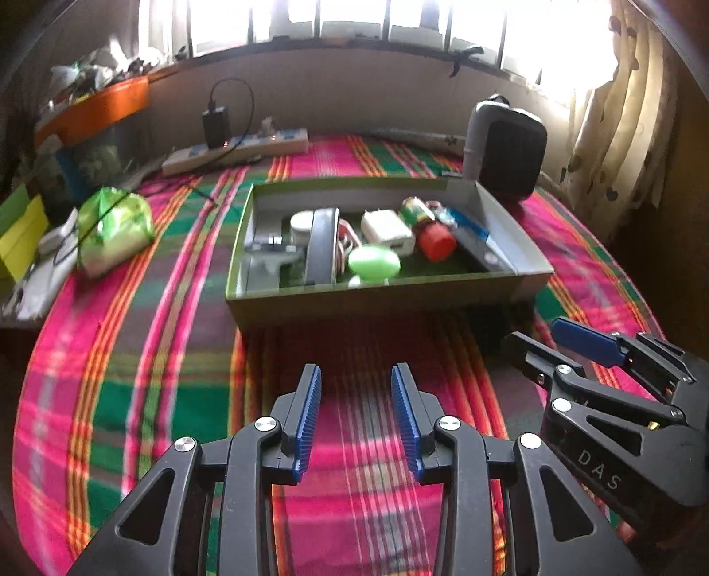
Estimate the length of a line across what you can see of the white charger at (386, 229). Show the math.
Real span: about 4.9 cm
Endpoints: (361, 219), (415, 241)
Span in the image = sqrt((415 - 361)^2 + (241 - 219)^2) = 58 px
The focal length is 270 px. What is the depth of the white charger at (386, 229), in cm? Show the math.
Distance = focal length * real span / span in the image = 270 * 4.9 / 58 = 22.8 cm
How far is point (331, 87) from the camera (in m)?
0.429
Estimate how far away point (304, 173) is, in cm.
33.0
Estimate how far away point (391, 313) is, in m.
0.176
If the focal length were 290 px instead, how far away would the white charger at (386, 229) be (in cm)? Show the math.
Distance = focal length * real span / span in the image = 290 * 4.9 / 58 = 24.5 cm
